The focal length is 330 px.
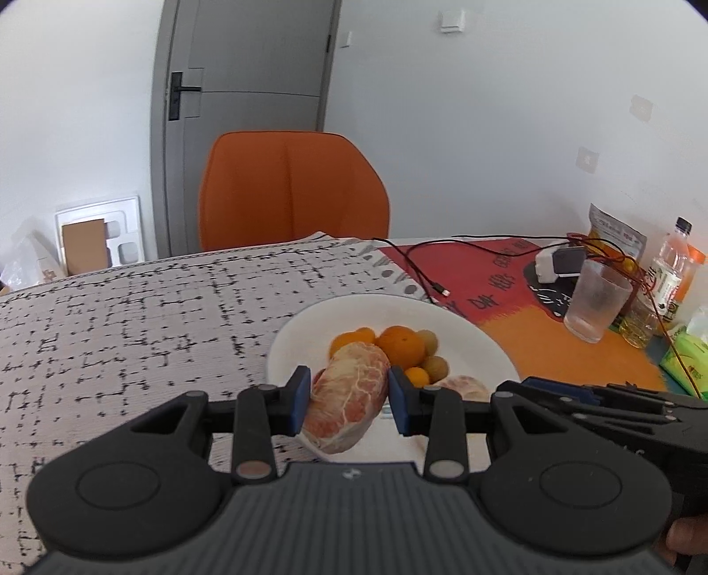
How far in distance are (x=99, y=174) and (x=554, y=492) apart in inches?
67.90

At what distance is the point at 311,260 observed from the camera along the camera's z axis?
1.502 feet

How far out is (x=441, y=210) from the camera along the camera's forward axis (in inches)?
40.66

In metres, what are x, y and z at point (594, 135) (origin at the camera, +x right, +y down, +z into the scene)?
(0.562, -0.367, 0.533)

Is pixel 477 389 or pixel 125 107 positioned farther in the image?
pixel 125 107

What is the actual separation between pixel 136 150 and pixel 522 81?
1.539 meters

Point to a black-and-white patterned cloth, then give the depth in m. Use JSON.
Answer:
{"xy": [133, 319], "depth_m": 0.292}

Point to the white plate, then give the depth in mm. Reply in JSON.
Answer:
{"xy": [301, 336], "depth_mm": 271}

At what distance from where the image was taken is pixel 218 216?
0.582 m

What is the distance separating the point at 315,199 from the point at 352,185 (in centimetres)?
10.2

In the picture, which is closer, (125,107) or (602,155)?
(602,155)

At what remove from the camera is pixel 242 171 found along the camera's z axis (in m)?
0.626

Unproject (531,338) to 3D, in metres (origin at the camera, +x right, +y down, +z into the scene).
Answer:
(0.234, 0.056, 0.379)

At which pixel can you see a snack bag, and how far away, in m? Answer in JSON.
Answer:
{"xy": [615, 235], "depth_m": 0.486}

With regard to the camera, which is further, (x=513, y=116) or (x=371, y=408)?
(x=513, y=116)

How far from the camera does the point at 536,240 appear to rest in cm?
73.9

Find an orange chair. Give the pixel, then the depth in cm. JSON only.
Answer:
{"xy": [292, 186], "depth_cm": 74.3}

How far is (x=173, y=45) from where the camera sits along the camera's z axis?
987 millimetres

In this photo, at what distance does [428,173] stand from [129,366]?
104.7 cm

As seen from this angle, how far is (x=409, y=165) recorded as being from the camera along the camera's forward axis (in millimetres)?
1116

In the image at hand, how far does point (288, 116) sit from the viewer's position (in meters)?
1.472
